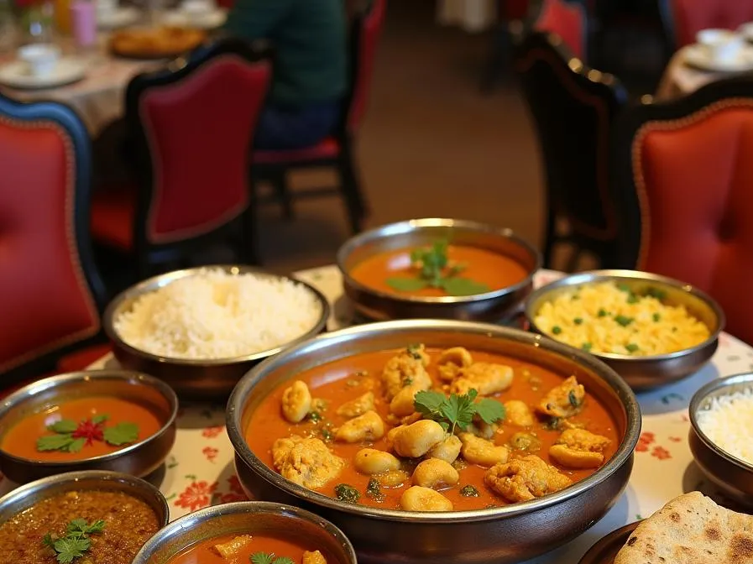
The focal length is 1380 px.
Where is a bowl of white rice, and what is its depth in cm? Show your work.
Location: (210, 326)
Edge pixels: (110, 339), (328, 309)
Size in the image = √((328 - 110)² + (339 - 309)²) = 220 px
Real size ≈ 18.6 cm
Distance = focal length · real size / size in the image = 1380 · 18.6 / 220 = 116.7 cm
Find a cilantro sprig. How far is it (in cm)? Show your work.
Location: (458, 408)
Edge pixels: (415, 404), (504, 413)
Size in the image = √((504 - 415)² + (413 - 404)²) = 89 px
Real size ≈ 6.5 cm
Distance = focal length · real size / size in the image = 1380 · 6.5 / 89 = 100.8 cm
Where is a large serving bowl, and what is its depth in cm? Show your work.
Location: (446, 530)
Edge pixels: (229, 433), (629, 477)
Size in the image = √((629 - 229)² + (477 - 433)²) = 402 px
Real size ≈ 26.8 cm
Distance = focal length · real size / size in the image = 1380 · 26.8 / 402 = 92.0 cm
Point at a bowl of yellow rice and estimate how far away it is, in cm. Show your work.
Location: (630, 322)
Edge pixels: (529, 300), (716, 342)
Size in the image = √((716 - 529)² + (342 - 300)²) = 192 px
Real size ≈ 16.7 cm
Distance = focal length · real size / size in the image = 1380 · 16.7 / 192 = 120.0 cm
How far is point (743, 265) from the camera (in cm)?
140.2
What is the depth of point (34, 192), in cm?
138.3
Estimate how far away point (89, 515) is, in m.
0.95
